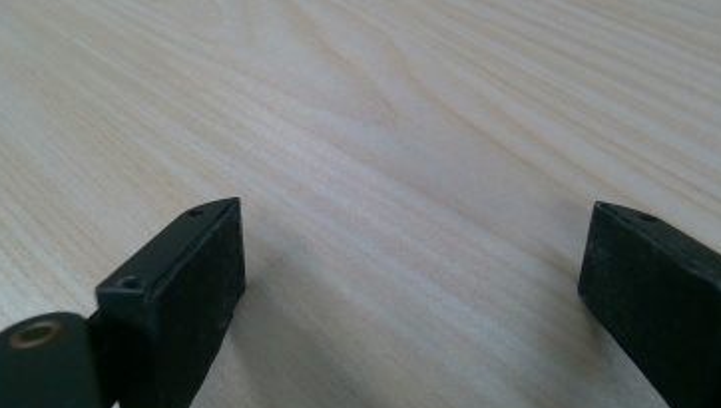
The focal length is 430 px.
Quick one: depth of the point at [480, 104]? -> 12.8 cm
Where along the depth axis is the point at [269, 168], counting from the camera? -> 12.1 cm
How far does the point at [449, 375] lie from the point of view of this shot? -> 9.6 cm
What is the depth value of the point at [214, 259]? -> 7.6 cm
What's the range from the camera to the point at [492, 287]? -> 10.4 cm
